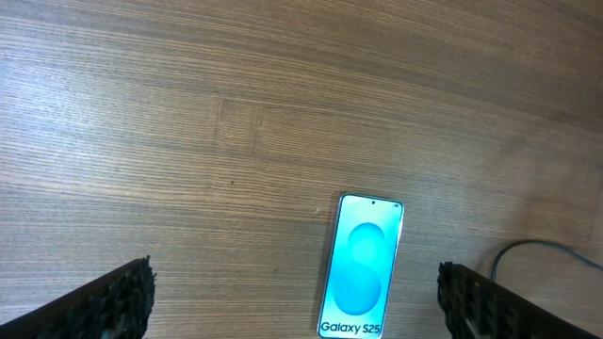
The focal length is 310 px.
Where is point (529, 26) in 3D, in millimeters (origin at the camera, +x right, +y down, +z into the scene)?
(273, -172, 362)

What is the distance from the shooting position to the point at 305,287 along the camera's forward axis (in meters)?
0.301

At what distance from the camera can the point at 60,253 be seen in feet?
0.819

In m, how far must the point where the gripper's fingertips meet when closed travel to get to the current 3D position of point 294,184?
0.202

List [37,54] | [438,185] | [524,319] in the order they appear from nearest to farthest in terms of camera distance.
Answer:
[524,319] → [37,54] → [438,185]

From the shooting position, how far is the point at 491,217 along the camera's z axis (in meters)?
0.354

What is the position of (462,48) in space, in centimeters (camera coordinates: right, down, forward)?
(17.9, -13.7, 33.9)

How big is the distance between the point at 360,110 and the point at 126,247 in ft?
0.823

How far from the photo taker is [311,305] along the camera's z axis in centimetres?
30.3

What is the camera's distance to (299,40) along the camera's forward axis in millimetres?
295

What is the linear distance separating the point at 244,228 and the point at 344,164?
0.116m

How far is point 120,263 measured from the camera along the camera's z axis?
0.855 feet

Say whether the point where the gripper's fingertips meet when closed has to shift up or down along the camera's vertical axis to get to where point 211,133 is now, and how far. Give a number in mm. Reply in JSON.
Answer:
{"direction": "up", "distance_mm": 67}

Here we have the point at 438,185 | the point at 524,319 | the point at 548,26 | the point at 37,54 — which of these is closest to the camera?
the point at 524,319

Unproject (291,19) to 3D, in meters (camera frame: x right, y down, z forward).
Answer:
(-0.010, -0.145, 0.292)

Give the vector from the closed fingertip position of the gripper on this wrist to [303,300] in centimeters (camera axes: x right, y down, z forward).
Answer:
(0.3, 9.5, 20.6)

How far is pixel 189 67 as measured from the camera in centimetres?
27.1

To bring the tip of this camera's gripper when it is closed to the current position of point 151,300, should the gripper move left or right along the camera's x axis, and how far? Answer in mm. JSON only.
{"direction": "left", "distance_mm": 47}

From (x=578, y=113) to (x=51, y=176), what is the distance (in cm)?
57.7

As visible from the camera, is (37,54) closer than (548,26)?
Yes

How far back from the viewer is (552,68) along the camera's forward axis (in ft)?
1.219

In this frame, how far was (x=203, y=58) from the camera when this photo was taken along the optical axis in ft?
0.898

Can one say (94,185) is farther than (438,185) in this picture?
No

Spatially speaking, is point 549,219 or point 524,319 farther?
point 549,219

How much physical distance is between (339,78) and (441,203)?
0.177 metres

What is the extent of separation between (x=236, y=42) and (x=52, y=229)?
22.2cm

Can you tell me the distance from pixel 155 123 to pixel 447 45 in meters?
0.311
